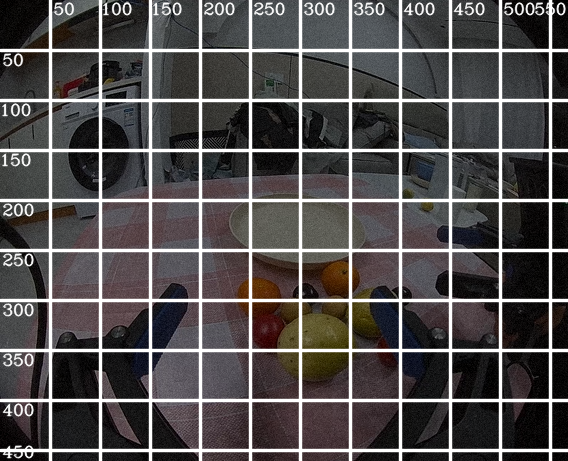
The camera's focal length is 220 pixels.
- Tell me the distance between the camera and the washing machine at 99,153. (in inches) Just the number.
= 43.6
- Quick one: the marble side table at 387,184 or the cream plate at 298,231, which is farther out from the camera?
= marble side table
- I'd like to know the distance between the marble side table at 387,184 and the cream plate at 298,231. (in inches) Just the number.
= 30.3
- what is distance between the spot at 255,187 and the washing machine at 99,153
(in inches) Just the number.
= 56.1
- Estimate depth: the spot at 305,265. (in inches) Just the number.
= 9.0
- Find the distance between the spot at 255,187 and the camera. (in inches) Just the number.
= 19.6
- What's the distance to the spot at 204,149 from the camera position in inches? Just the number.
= 67.5
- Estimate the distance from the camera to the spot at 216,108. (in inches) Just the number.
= 63.1
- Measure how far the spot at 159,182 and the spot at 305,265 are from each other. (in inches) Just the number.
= 52.5
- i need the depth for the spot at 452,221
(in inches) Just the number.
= 23.8
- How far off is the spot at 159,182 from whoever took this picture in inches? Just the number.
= 49.3
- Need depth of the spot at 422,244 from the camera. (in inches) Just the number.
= 12.6
